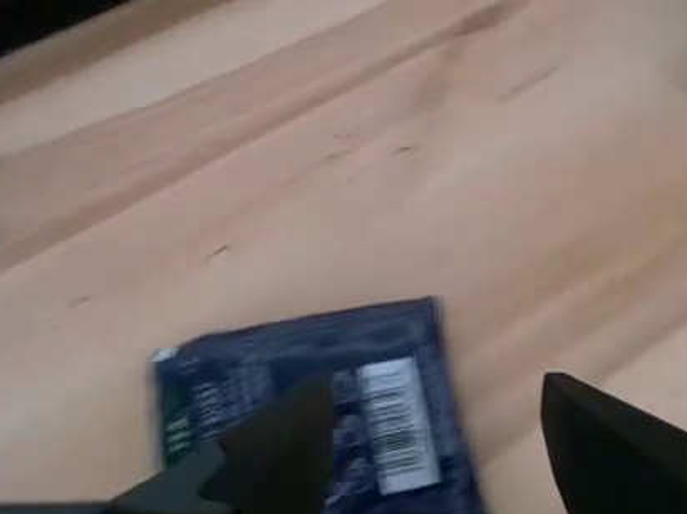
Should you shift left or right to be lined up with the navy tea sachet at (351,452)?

left

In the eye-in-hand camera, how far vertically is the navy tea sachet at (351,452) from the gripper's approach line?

down: 21 millimetres

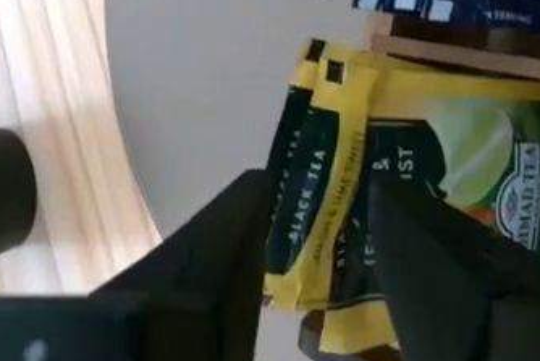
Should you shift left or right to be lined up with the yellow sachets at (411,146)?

right

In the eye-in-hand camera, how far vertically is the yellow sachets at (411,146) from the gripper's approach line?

up: 5 millimetres

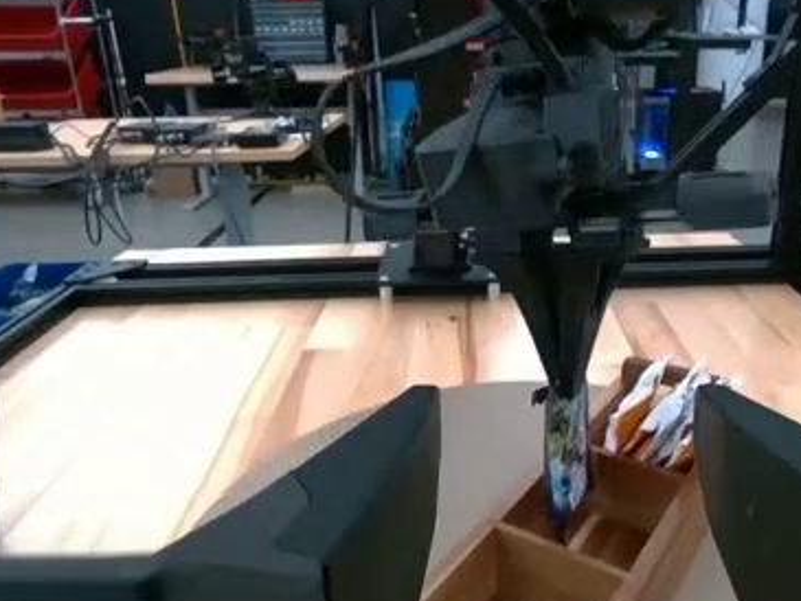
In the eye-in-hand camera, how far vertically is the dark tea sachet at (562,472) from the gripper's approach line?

down: 132 millimetres

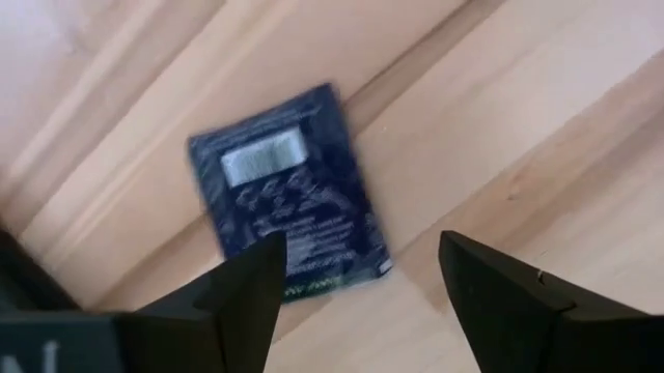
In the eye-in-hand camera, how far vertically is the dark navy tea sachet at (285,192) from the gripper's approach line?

up: 11 millimetres

